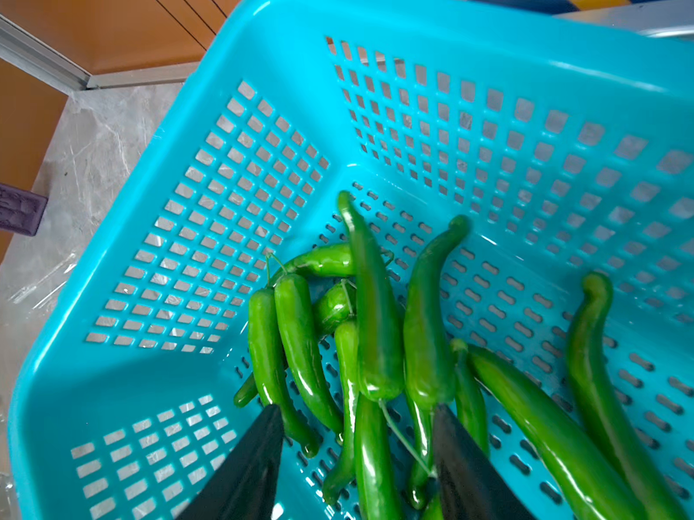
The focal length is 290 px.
Q: in the gripper frame, how should the end effector translate to align with the teal basket near <127, 269>? Answer: Before approaching the teal basket near <127, 269>, the arm must first move 13.3 cm to the left and 0.5 cm up.
Along the approach direction, how far is the teal basket near <127, 269> past the fingertips? Answer: The gripper's remaining advance to be level with the teal basket near <127, 269> is 8.4 cm.
